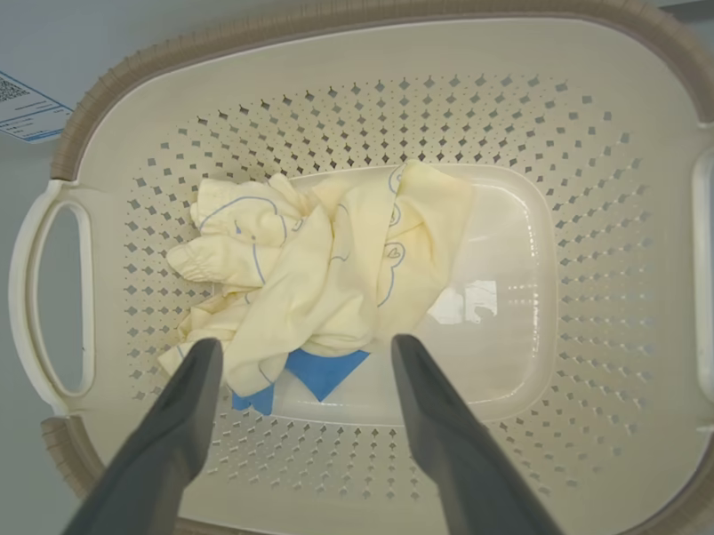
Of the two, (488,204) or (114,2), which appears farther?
(488,204)

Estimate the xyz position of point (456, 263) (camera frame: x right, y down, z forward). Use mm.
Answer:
(63, -2, 294)

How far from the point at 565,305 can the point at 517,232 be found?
54 millimetres

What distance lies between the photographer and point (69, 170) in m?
0.20

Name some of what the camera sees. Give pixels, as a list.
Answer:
- clothes (324,271)

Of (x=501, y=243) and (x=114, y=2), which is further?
(x=501, y=243)

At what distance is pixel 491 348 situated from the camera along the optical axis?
0.966ft

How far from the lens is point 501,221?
0.967 ft

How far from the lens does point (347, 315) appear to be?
10.28 inches

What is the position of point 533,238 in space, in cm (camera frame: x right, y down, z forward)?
(11.0, -1.8, 29.3)

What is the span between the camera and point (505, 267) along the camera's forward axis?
296mm

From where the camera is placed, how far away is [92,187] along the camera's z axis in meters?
0.21

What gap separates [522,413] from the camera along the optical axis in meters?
0.28

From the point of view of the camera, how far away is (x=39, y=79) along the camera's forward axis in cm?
23.1

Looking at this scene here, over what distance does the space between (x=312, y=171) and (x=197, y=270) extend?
0.10 m

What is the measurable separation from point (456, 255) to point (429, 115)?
0.09 m

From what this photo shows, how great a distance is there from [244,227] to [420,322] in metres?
0.13

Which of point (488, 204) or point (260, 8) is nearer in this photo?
point (260, 8)
